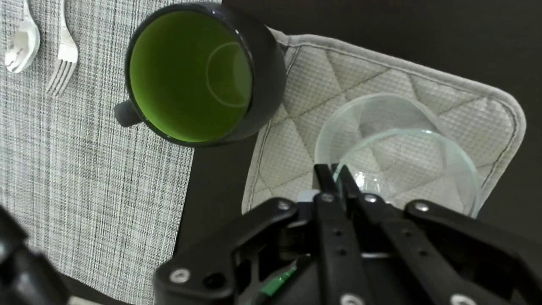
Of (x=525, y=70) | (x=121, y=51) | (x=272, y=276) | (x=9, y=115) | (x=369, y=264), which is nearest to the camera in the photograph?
(x=369, y=264)

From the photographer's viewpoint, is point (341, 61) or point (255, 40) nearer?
point (255, 40)

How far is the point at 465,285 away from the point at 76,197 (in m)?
0.411

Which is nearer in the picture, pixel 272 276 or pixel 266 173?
pixel 272 276

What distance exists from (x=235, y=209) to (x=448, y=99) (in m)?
0.228

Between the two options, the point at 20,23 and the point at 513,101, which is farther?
the point at 20,23

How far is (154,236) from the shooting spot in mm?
363

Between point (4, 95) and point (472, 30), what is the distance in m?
0.476

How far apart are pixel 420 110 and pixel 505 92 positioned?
6.8 centimetres

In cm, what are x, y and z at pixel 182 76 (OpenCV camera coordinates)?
(-7.6, -6.5, 25.8)

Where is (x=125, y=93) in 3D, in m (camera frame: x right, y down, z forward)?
(-0.154, -0.063, 0.324)

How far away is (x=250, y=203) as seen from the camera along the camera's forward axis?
1.072ft

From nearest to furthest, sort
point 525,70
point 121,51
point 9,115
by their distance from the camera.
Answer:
point 525,70
point 121,51
point 9,115

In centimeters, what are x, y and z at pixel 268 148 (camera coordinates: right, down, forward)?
(-0.5, -0.6, 30.5)

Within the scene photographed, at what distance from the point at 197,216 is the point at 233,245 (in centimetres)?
26.5

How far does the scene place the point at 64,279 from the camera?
1.343ft

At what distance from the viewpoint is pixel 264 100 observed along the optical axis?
209mm

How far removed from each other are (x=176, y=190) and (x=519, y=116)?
32.8cm

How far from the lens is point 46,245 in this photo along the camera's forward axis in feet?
1.314

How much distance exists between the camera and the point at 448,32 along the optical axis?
9.85 inches

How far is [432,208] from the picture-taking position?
119 mm

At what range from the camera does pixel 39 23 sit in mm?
321

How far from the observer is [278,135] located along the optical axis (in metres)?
0.300
